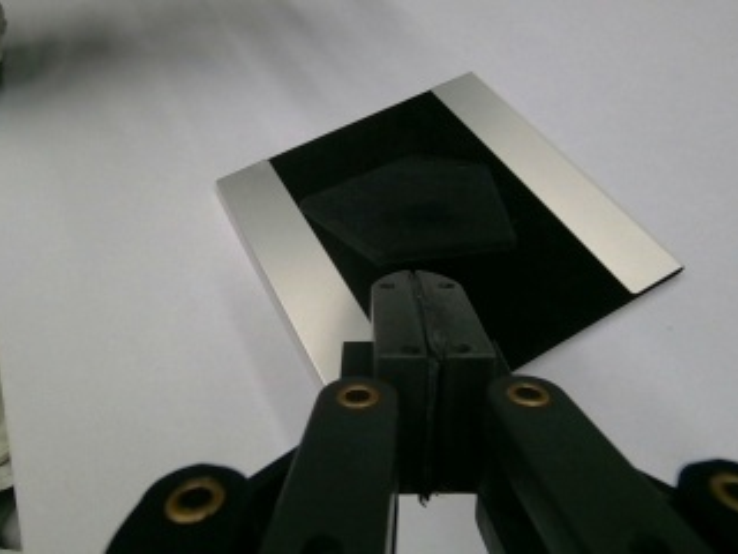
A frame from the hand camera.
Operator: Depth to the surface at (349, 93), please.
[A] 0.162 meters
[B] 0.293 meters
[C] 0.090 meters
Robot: [B]
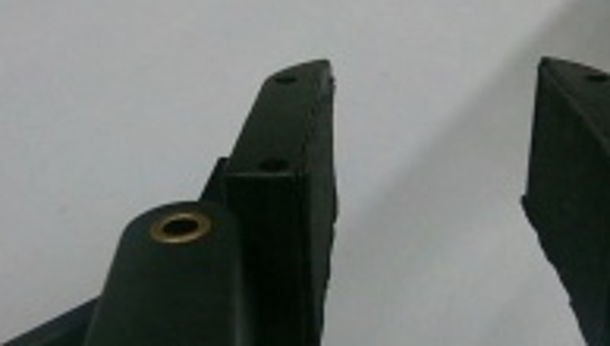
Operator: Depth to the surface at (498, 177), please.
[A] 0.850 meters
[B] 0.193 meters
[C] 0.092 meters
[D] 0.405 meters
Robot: [B]
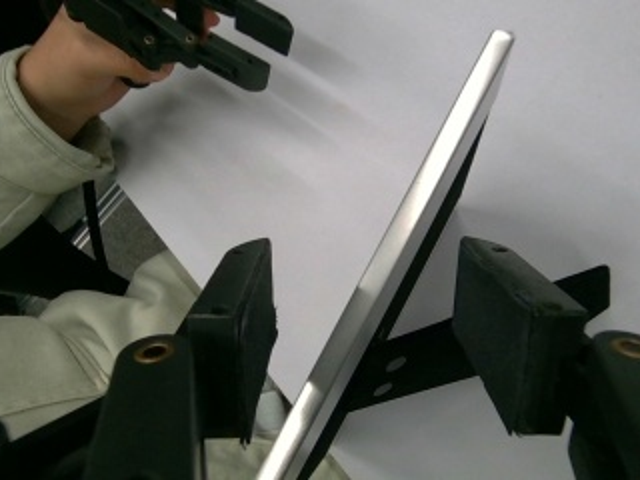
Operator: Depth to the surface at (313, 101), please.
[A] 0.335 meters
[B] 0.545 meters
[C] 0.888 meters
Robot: [A]
